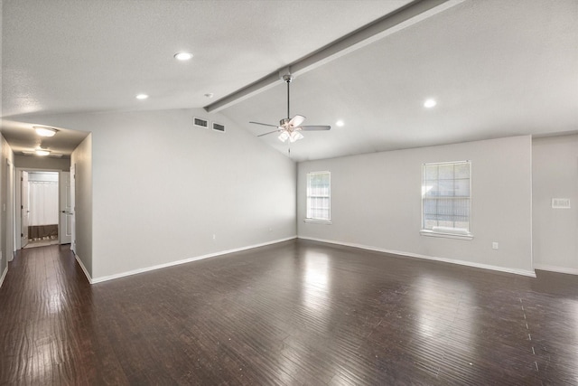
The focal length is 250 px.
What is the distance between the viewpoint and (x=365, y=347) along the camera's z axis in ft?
8.00

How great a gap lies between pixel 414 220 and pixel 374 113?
2764 mm

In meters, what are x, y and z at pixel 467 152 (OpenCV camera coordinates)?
(3.76, -0.86, 5.27)

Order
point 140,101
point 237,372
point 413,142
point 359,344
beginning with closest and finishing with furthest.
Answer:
point 237,372
point 359,344
point 140,101
point 413,142

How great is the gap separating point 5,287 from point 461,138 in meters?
8.53

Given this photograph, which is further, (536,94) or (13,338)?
(536,94)

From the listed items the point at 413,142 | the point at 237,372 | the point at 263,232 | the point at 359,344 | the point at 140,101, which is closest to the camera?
the point at 237,372

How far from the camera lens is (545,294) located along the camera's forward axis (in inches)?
146

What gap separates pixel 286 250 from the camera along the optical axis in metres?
6.54

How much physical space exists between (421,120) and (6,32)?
213 inches

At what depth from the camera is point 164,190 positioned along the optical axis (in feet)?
16.7

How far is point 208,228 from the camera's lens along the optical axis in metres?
5.82

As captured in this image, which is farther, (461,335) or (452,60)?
(452,60)

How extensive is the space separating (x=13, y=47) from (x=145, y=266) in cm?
394

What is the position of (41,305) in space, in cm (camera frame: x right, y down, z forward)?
(-330, 150, 334)

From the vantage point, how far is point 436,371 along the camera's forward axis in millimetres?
2102

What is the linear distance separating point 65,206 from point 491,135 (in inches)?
422

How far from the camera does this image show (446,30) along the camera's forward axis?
2775 millimetres

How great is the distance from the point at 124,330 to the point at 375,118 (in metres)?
5.18

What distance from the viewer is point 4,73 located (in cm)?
219

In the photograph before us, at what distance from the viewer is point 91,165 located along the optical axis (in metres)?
4.20

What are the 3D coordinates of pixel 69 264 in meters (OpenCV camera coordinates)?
(-4.62, 1.50, 5.25)
